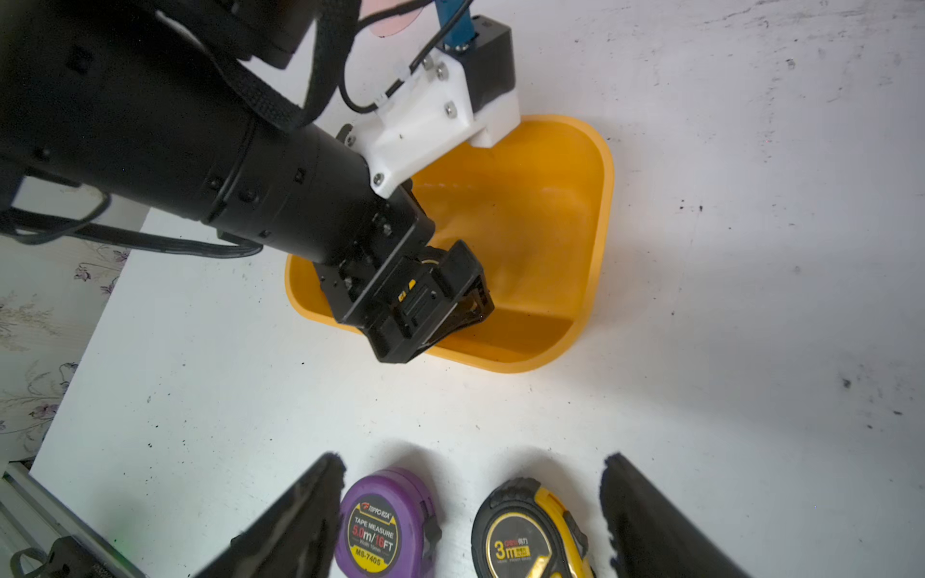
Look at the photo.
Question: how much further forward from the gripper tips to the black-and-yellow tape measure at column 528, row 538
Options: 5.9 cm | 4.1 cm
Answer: 4.1 cm

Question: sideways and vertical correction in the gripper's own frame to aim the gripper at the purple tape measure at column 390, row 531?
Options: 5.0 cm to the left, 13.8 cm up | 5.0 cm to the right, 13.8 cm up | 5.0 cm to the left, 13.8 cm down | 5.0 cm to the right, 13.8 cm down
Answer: 5.0 cm to the left, 13.8 cm down

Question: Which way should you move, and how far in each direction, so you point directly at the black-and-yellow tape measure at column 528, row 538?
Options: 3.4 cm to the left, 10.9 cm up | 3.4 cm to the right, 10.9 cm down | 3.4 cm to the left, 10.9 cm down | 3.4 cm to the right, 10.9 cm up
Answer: 3.4 cm to the right, 10.9 cm down

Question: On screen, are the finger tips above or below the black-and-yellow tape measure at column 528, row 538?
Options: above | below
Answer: above

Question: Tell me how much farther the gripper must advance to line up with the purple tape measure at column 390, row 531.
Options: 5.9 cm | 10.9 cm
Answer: 5.9 cm

